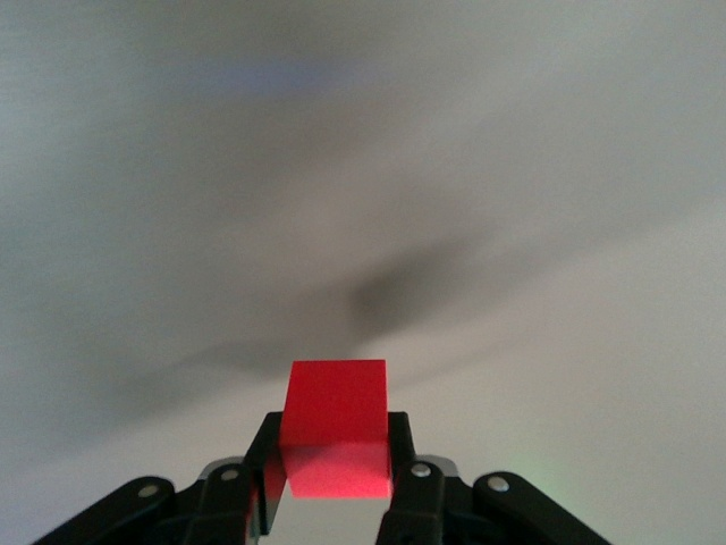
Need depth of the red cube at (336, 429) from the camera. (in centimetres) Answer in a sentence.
The distance between the lens and the red cube at (336, 429) is 13.9 centimetres.
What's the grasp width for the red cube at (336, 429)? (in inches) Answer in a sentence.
The real-world width of the red cube at (336, 429) is close to 1.4 inches.
